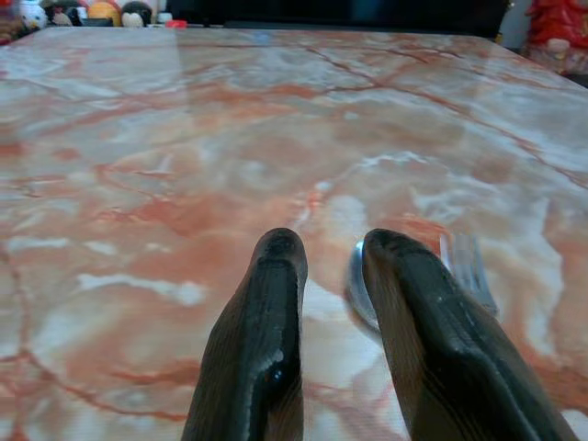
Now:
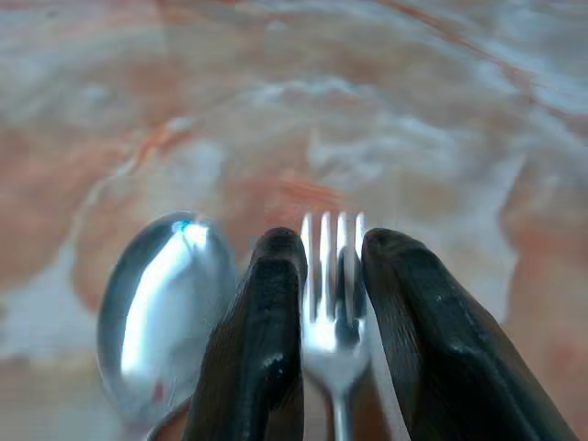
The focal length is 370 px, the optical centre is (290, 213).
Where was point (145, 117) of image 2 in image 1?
[299, 182]
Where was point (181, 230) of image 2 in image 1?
hidden
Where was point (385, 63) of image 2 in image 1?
[437, 140]
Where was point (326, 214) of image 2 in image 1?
[441, 237]
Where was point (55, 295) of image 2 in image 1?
[308, 285]
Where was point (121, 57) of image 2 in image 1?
[257, 141]
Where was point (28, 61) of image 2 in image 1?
[197, 146]
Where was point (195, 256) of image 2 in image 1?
hidden
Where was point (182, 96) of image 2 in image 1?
[315, 167]
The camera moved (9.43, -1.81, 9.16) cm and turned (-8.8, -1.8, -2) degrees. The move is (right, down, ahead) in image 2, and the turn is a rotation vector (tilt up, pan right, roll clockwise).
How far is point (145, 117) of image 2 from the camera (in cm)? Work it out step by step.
Match in image 1: (299, 182)
Lens distortion: small
Without the rotation = (299, 182) rotated by (8.8, 1.8, 2) degrees = (313, 124)
Shift in x = 313 - 145 = 168 px
Pixels from centre = 313 - 290 = 23 px
Depth = (focal length * move right - pixels from centre * move ahead) / shift = (370 * 9.43 - 23 * 9.16) / 168 = (3489.1 - 210.68) / 168 = 3278.42 / 168 = 19.5 cm
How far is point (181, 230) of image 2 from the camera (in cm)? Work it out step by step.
Match in image 1: hidden, so can't triangulate
Depth ~ 13.3 cm
